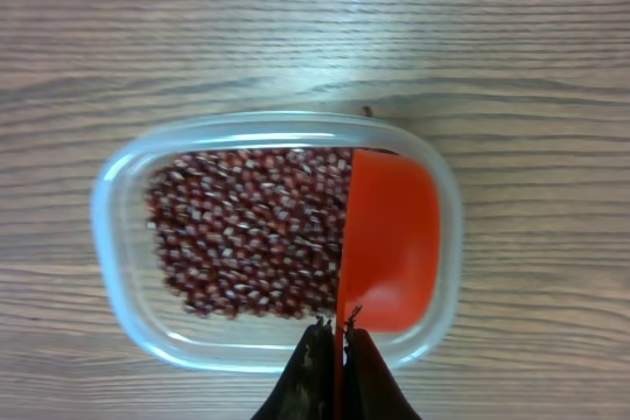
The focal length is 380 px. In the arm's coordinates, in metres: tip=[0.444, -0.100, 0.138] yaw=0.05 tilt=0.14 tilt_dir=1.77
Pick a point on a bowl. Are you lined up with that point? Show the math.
Bowl: at (247, 343)
Spot straight below the gripper: (352, 198)
Offset right in the image ≈ -0.052 m
Offset up in the image ≈ -0.061 m
Image right, in the arm's axes = (cos(yaw), sin(yaw)) = (cos(0.05), sin(0.05)) = (0.999, 0.050)
Image up, in the arm's axes = (-sin(yaw), cos(yaw)) = (-0.050, 0.999)
Move = offset right × image right + offset up × image up = -0.052 × (0.999, 0.050) + (-0.061) × (-0.050, 0.999) = (-0.049, -0.064) m
Goal = tip + move = (0.444, -0.100) + (-0.049, -0.064) = (0.395, -0.164) m
Length of the move = √((-0.049)² + (-0.064)²) = 0.081 m
Lined up (within 0.02 m)? 0.081 ≥ 0.02, so no
